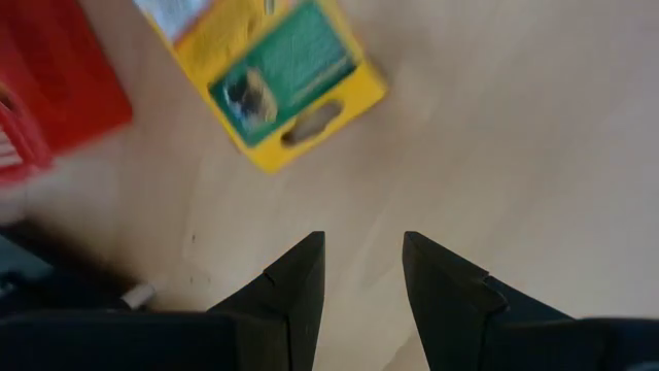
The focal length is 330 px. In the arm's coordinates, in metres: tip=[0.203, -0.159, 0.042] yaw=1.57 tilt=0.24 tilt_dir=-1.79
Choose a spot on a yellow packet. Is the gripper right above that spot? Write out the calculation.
Yellow packet: pixel (278, 88)
Where the gripper would land: (379, 200)
Gap right in the image: about -0.042 m
Gap up in the image: about 0.050 m
Image right, in the arm's axes = (cos(yaw), sin(yaw)) = (cos(1.57), sin(1.57)) = (0.001, 1.000)
Image up, in the arm's axes = (-sin(yaw), cos(yaw)) = (-1.000, 0.001)
Move = gap right * image right + gap up * image up = -0.042 * (0.001, 1.000) + 0.050 * (-1.000, 0.001) = (-0.050, -0.042) m
Goal = tip + move = (0.203, -0.159) + (-0.050, -0.042) = (0.153, -0.201) m
Length of the move = sqrt((-0.050)^2 + (-0.042)^2) = 0.065 m
Lined up (within 0.02 m)? 0.065 >= 0.02, so no
